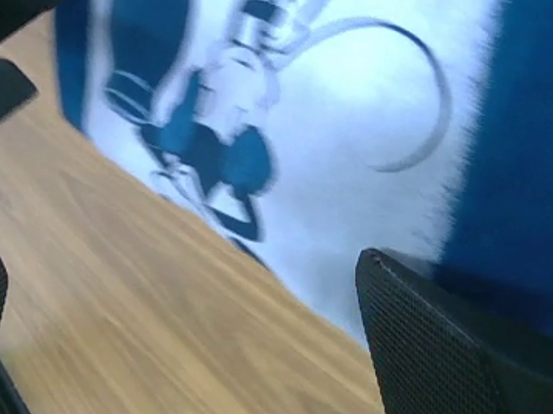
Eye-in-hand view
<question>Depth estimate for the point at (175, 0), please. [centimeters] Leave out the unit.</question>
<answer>20.9</answer>
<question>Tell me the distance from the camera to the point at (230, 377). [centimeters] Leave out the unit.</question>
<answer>27.6</answer>
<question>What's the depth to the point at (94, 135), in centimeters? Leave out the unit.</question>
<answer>26.3</answer>
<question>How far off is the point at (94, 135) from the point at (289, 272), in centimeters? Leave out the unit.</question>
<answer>12.8</answer>
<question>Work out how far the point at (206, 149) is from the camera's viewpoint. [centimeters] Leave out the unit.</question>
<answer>20.1</answer>
